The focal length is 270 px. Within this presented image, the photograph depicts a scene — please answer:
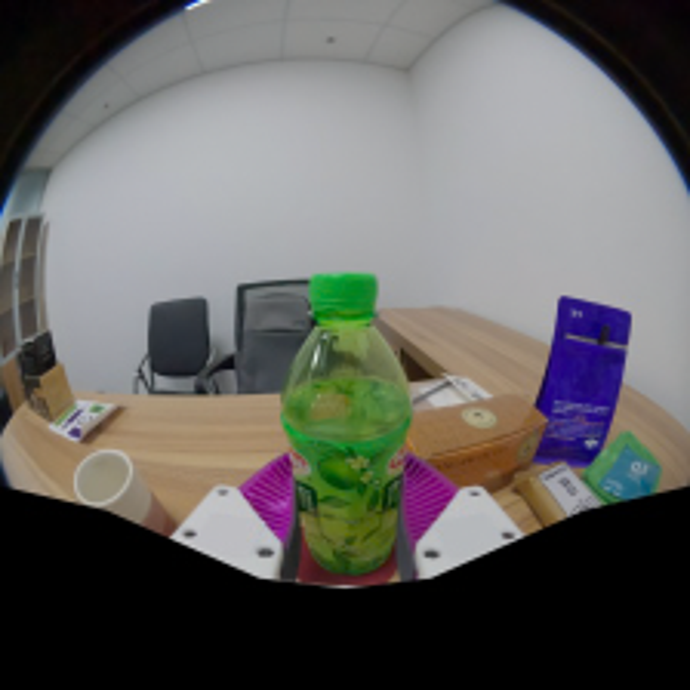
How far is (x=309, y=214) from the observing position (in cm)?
136.1

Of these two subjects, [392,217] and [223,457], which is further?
[392,217]

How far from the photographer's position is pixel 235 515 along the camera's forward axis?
0.072 metres

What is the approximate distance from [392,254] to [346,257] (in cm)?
27.1

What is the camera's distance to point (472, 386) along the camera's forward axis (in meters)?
0.425

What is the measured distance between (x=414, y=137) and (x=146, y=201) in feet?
5.788

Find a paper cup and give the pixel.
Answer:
[112,485]

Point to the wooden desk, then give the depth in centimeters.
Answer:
(186,438), 29.7 centimeters

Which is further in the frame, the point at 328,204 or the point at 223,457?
the point at 328,204

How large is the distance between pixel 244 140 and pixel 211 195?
409 mm

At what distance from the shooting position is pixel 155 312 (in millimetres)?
1143

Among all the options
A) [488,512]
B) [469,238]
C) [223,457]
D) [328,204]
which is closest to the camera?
[488,512]

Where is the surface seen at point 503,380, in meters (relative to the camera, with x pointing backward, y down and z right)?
(-0.454, 0.071, 0.304)

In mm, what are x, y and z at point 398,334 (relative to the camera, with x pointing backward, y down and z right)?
(-803, -28, 157)

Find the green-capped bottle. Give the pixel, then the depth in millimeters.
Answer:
[343, 432], 85 millimeters

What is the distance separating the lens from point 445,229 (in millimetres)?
1252

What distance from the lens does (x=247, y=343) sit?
96.0 centimetres

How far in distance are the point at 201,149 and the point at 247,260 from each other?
33.59 inches

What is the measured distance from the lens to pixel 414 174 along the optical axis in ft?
4.493

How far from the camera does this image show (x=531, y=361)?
539mm
